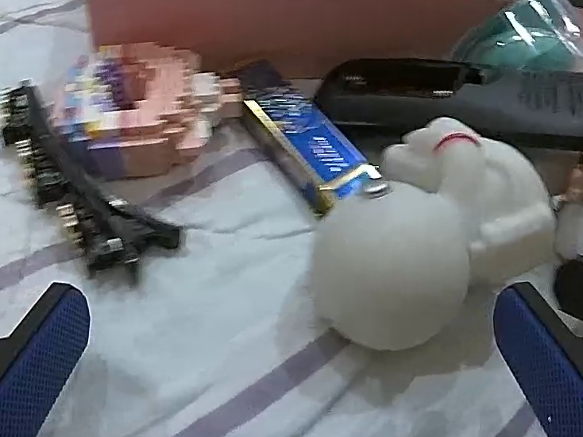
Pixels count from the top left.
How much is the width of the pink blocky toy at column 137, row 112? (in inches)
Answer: Roughly 2.5 inches
